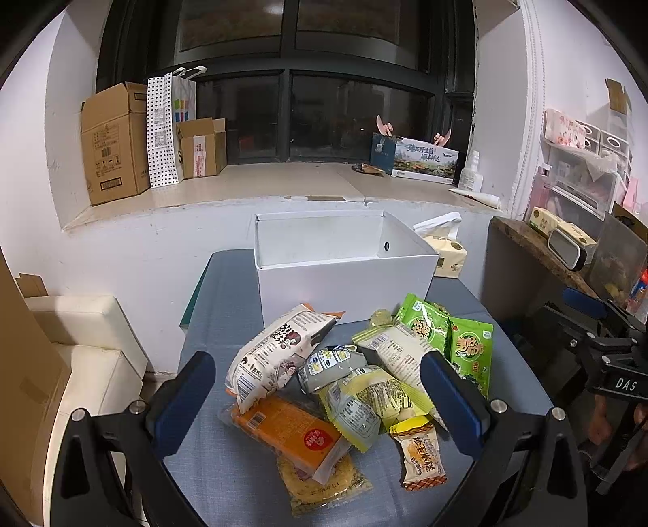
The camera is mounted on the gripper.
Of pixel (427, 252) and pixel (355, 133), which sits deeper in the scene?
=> pixel (355, 133)
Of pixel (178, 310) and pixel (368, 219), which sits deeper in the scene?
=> pixel (178, 310)
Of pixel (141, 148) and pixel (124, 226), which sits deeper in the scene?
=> pixel (141, 148)
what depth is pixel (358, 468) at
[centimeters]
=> 21.3
